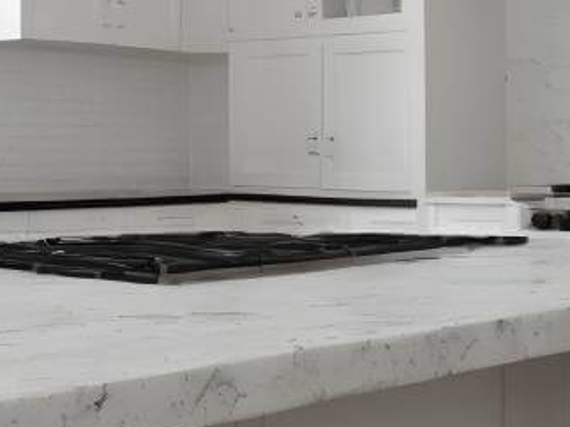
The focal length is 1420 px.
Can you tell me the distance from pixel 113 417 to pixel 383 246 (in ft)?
4.19

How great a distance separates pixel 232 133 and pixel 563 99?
130 cm

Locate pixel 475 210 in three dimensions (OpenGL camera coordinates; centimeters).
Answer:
(63, 1, -483)

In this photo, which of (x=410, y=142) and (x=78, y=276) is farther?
(x=410, y=142)

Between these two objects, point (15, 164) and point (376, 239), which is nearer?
point (376, 239)

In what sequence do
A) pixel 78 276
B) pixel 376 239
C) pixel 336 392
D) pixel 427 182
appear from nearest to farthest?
1. pixel 336 392
2. pixel 78 276
3. pixel 376 239
4. pixel 427 182

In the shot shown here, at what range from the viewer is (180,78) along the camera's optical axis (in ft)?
20.3

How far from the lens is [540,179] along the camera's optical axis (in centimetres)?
536

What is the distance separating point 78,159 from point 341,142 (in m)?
1.13

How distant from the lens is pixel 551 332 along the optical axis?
1.55m

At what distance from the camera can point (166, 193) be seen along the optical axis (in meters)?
5.56

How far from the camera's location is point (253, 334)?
132 cm

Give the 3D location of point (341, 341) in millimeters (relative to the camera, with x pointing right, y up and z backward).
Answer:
(50, -114, -1277)

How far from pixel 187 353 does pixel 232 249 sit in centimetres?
99

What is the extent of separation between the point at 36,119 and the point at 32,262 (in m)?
3.67

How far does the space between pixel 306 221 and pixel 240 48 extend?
0.79m

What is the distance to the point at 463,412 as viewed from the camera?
216 cm

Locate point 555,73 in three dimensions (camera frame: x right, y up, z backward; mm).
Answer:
(986, 517, -5307)

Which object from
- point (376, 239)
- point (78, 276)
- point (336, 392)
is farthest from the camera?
point (376, 239)

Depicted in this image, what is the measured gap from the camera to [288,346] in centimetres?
124

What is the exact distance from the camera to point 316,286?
177 cm

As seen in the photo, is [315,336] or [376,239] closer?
[315,336]

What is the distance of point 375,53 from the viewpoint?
207 inches
